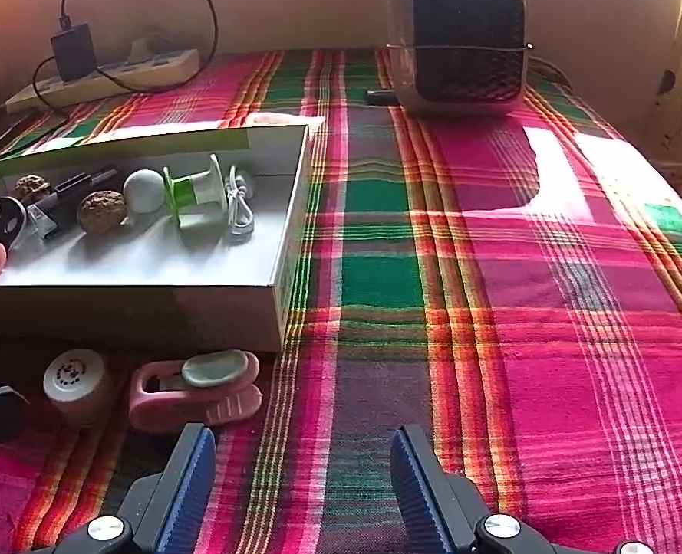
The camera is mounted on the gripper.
- dist the point at [633, 455] to the small white round jar at [74, 380]: 0.21 m
- viewer distance to the small grey heater at [459, 34]: 0.33 m
- the small white round jar at [74, 380] distance to camera: 0.15 m
- the black charger at [71, 53] observed depth: 0.46 m
- estimated depth of the point at [215, 402]: 0.16 m
- range the point at [294, 378] to the black charger at [71, 53]: 0.53 m
- more distant: the point at [294, 378] or the point at [390, 535]: The point at [294, 378]
- farther from lens, the point at [326, 269] or the point at [279, 540]: The point at [326, 269]
